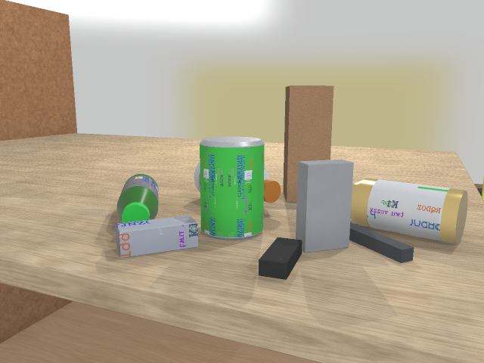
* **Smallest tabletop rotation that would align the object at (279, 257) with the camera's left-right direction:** 70 deg
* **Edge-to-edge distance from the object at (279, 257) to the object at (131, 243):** 8.2 centimeters
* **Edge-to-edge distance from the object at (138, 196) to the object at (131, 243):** 1.9 centimeters
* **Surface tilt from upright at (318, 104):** 0 deg
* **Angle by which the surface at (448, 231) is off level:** 68 deg
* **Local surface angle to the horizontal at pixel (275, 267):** 90 deg
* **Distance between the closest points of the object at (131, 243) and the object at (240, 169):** 1.7 centimeters
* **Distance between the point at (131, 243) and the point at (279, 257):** 15.0 centimeters
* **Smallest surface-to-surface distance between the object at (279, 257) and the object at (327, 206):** 0.6 centimeters
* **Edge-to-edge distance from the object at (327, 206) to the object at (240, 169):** 4.8 centimeters
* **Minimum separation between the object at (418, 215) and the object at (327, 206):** 4.6 centimeters
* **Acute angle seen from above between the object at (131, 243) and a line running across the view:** 23 deg
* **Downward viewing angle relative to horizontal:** 12 deg
